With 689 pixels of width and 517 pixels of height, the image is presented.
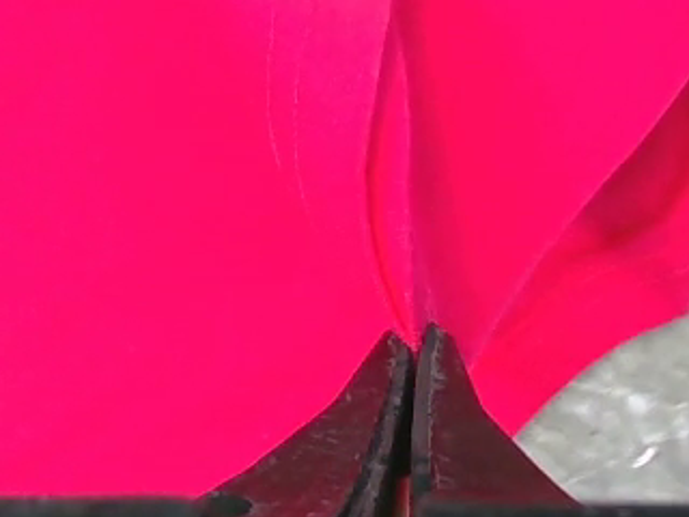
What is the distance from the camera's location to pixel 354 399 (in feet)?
0.362

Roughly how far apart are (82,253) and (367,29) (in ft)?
0.394

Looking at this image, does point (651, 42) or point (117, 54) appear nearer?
point (651, 42)

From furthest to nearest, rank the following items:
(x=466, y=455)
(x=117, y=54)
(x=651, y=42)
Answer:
(x=117, y=54) → (x=651, y=42) → (x=466, y=455)

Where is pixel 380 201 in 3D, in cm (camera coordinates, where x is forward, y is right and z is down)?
(25.5, 1.1, -1.7)

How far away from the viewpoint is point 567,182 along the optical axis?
0.261 metres

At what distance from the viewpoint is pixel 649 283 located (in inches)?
11.02

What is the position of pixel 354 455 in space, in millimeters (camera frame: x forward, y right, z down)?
(91, 1, 21)

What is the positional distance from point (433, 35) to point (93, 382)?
16.1 centimetres

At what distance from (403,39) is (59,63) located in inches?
4.40

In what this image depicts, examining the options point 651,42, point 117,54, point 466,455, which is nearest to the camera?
point 466,455

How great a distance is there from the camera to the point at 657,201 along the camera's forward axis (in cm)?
27.4

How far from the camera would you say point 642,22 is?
261 millimetres

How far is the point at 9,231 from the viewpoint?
292mm

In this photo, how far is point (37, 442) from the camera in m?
0.298

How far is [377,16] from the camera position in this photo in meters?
0.254

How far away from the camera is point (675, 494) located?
29.6 centimetres

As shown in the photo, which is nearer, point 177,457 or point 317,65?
point 317,65

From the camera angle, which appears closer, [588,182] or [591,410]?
[588,182]

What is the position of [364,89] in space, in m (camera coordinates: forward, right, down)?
(0.255, 0.007, -0.051)

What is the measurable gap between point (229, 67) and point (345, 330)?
9.4cm

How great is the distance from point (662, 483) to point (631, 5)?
168 mm

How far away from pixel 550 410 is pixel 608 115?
10.5 centimetres
